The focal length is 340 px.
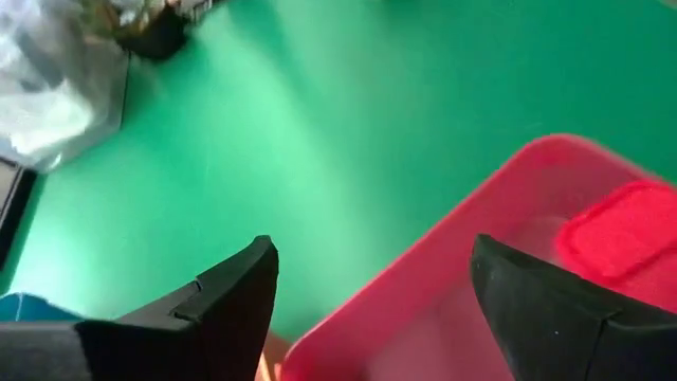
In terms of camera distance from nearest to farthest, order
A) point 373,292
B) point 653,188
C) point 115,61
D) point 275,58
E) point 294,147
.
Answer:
point 653,188, point 373,292, point 294,147, point 275,58, point 115,61

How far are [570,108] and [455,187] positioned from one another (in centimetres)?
10.3

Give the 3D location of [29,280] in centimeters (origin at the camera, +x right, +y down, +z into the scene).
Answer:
(-36.0, 10.0, 39.1)

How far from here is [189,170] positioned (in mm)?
383

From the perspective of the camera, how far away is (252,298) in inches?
3.22

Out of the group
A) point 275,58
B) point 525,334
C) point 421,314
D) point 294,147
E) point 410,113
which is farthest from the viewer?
point 275,58

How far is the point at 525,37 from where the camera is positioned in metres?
0.300

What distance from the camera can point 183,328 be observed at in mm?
55

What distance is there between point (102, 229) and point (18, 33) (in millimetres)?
242

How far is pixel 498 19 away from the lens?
0.323 meters

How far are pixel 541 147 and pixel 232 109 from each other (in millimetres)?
346

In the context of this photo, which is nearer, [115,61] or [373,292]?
[373,292]

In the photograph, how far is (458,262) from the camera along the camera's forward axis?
201mm

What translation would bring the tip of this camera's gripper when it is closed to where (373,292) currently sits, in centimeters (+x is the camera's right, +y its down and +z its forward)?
(0.7, 3.3, 7.2)

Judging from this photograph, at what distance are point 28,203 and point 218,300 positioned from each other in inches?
23.64

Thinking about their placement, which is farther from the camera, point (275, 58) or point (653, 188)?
point (275, 58)

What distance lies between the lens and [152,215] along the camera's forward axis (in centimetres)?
36.8

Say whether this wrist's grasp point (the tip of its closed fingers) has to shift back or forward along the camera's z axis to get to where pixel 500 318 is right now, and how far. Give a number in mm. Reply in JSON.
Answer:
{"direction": "back", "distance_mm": 22}

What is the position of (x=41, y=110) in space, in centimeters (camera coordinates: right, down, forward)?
(-38.9, -10.9, 44.0)

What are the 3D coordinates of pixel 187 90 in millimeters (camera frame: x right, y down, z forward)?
(-215, -145, 475)

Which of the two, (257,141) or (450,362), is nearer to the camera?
(450,362)

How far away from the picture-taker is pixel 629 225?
126 mm

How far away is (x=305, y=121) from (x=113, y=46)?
0.453 meters

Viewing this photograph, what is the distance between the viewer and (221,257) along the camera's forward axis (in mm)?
302

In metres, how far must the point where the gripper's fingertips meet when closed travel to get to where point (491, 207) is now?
0.101

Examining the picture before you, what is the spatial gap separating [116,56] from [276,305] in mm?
559

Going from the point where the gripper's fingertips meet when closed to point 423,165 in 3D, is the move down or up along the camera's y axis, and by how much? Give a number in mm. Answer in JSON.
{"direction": "up", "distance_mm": 42}
